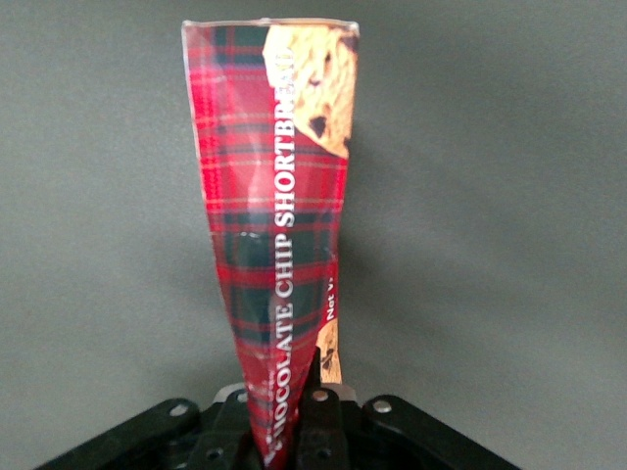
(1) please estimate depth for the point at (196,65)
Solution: 8 centimeters
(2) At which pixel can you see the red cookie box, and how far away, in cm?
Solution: (275,216), 8 centimeters
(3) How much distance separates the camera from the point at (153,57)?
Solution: 18 centimeters
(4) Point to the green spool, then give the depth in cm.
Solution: not in view
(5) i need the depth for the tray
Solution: not in the image
